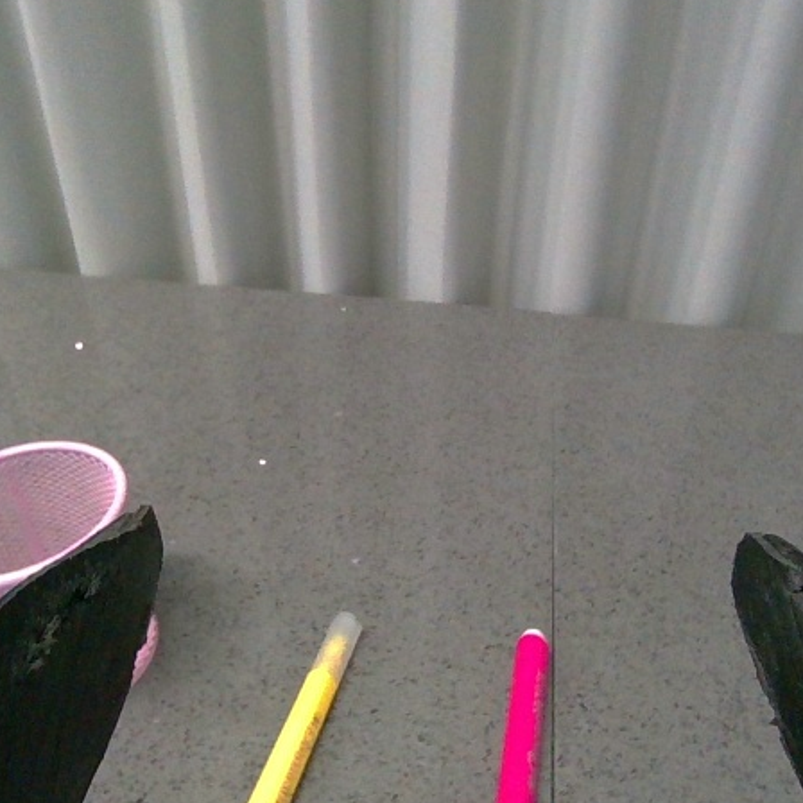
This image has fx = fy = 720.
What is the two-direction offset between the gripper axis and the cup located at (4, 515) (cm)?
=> 19.0 left; 14.9 down
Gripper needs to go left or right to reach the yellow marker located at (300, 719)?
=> left
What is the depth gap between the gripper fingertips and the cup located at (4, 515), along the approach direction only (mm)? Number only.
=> 182
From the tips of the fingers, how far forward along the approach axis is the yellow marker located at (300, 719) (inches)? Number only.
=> 4.7
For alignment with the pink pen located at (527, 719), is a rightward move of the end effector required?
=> yes
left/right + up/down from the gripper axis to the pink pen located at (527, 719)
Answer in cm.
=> 5.2 right; 21.3 down
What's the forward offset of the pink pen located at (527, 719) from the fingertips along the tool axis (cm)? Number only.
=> 12.1
